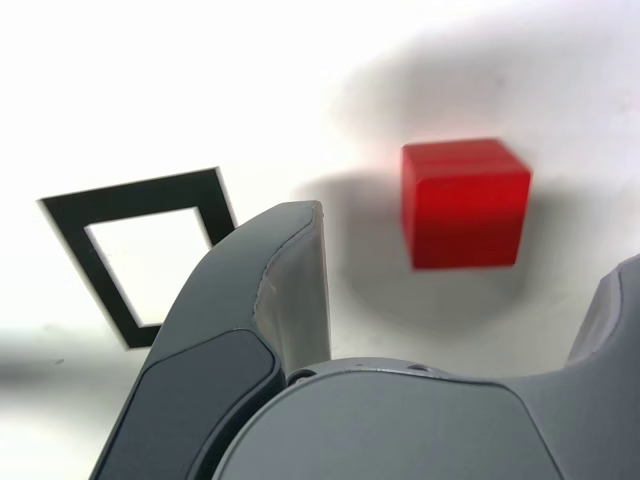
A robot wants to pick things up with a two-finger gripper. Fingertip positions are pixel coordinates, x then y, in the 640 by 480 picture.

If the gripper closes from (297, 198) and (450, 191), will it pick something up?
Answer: No

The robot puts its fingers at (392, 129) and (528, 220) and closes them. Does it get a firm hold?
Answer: Yes

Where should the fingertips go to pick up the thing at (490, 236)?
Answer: [[371, 200], [533, 178]]

